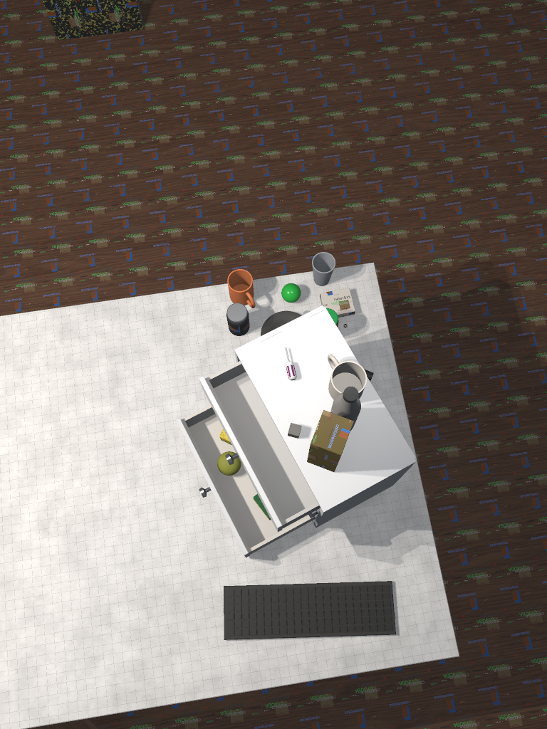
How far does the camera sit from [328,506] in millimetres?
1606

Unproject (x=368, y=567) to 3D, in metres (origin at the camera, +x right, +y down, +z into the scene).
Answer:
(0.248, 0.529, 1.903)

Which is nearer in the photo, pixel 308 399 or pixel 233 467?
pixel 308 399

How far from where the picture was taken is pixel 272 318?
83.03 inches

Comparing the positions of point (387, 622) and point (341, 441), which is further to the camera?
point (387, 622)

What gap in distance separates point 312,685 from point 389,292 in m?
1.50

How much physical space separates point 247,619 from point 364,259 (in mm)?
1642

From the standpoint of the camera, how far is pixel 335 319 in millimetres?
2000

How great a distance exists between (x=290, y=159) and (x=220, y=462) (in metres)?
1.70

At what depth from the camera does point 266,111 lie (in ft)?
10.62

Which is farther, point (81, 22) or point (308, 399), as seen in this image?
point (81, 22)

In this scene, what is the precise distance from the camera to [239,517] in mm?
1931

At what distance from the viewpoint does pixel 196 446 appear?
1.91 metres

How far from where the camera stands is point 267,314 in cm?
212.7

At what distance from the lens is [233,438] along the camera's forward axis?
5.480 ft

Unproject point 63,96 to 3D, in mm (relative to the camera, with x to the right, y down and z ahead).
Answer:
(-940, -1201, 3269)

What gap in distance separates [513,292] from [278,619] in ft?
5.70
